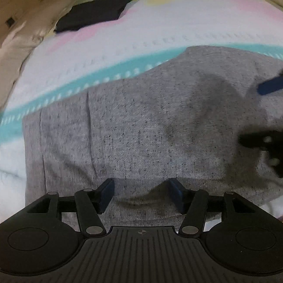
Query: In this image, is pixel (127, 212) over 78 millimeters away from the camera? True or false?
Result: True.
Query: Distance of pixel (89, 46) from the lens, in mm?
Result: 346 millimeters.
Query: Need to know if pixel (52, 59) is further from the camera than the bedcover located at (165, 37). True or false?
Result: True.
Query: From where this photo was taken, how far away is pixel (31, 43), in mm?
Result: 452 millimeters.
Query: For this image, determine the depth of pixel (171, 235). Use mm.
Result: 59 millimeters.
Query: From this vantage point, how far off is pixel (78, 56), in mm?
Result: 337 millimeters.
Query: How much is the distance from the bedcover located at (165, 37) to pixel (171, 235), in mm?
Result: 355 millimeters.
